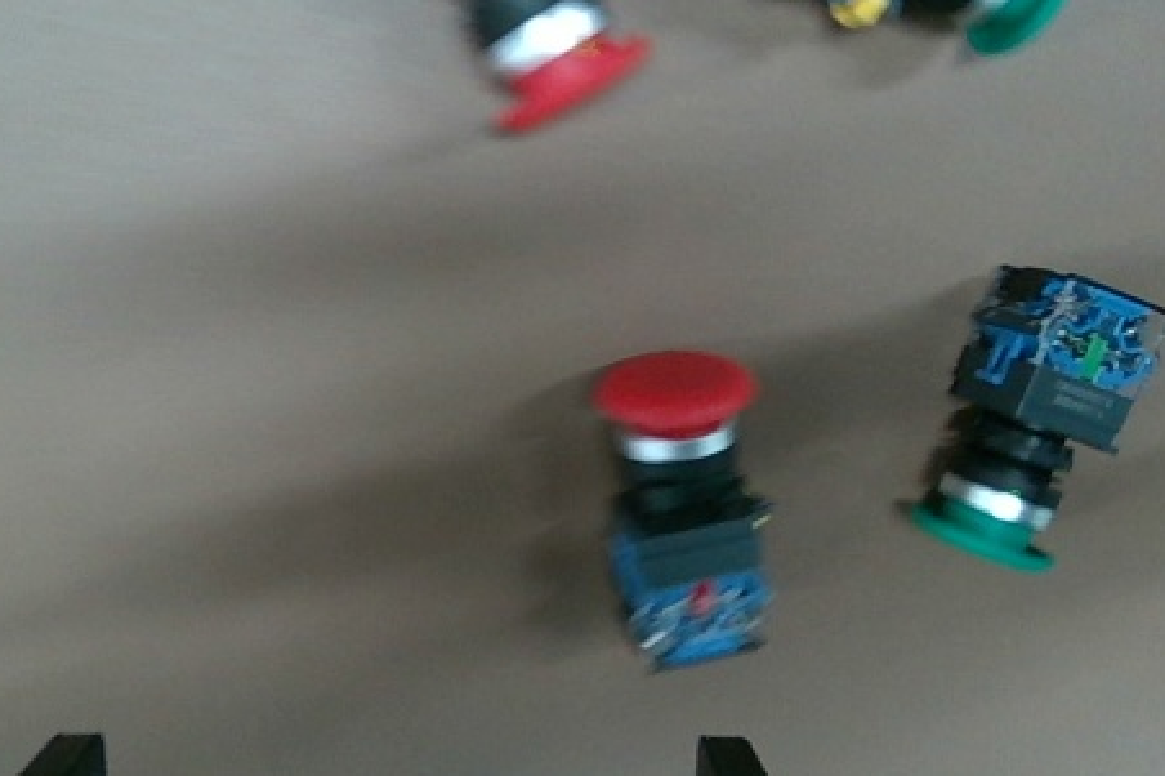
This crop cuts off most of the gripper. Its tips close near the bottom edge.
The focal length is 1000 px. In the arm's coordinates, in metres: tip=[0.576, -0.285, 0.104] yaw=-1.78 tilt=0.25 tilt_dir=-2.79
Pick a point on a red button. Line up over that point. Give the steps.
Red button: at (679, 501)
Spot straight below the gripper: (373, 495)
Error right in the picture ≈ 0.076 m
Error up in the picture ≈ 0.003 m
Picture right, in the arm's axes = (cos(yaw), sin(yaw)) = (cos(-1.78), sin(-1.78)) = (-0.208, -0.978)
Picture up, in the arm's axes = (-sin(yaw), cos(yaw)) = (0.978, -0.208)
Move = error right × picture right + error up × picture up = 0.076 × (-0.208, -0.978) + 0.003 × (0.978, -0.208) = (-0.013, -0.075) m
Goal = tip + move = (0.576, -0.285) + (-0.013, -0.075) = (0.563, -0.360) m
Length of the move = √((-0.013)² + (-0.075)²) = 0.076 m
Lined up before the move (within 0.02 m)? 0.076 ≥ 0.02, so no
